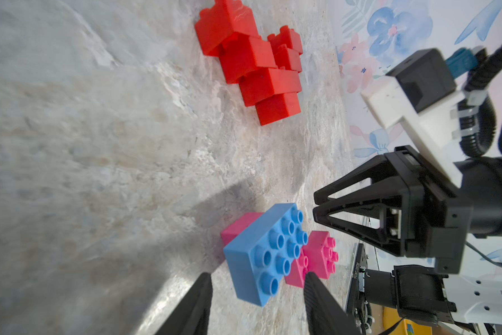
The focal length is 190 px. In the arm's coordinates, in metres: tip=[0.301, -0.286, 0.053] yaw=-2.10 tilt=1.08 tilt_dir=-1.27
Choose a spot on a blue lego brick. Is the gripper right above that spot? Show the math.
Blue lego brick: at (265, 254)
Going straight down, the gripper lands at: (259, 278)
Offset right in the image ≈ 0.003 m
Offset up in the image ≈ 0.010 m
Image right, in the arm's axes = (cos(yaw), sin(yaw)) = (cos(-2.10), sin(-2.10)) = (-0.505, -0.863)
Image up, in the arm's axes = (-sin(yaw), cos(yaw)) = (0.863, -0.505)
Move = offset right × image right + offset up × image up = 0.003 × (-0.505, -0.863) + 0.010 × (0.863, -0.505) = (0.007, -0.008) m
Target = tip + move = (0.301, -0.286) + (0.007, -0.008) = (0.308, -0.294) m
Distance to move = √(0.007² + (-0.008)²) = 0.011 m
Lined up (within 0.02 m)? 0.011 < 0.02, so yes
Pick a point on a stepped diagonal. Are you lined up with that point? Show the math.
Stepped diagonal: at (255, 67)
Going straight down, the gripper lands at: (259, 278)
Offset right in the image ≈ 0.007 m (measured parallel to the ground, though from here the point appears left of the landing spot)
Offset up in the image ≈ 0.125 m
Image right, in the arm's axes = (cos(yaw), sin(yaw)) = (cos(-2.10), sin(-2.10)) = (-0.505, -0.863)
Image up, in the arm's axes = (-sin(yaw), cos(yaw)) = (0.863, -0.505)
Move = offset right × image right + offset up × image up = 0.007 × (-0.505, -0.863) + 0.125 × (0.863, -0.505) = (0.104, -0.069) m
Target = tip + move = (0.301, -0.286) + (0.104, -0.069) = (0.405, -0.355) m
Distance to move = √(0.104² + (-0.069)²) = 0.125 m
Lined up (within 0.02 m)? 0.125 ≥ 0.02, so no
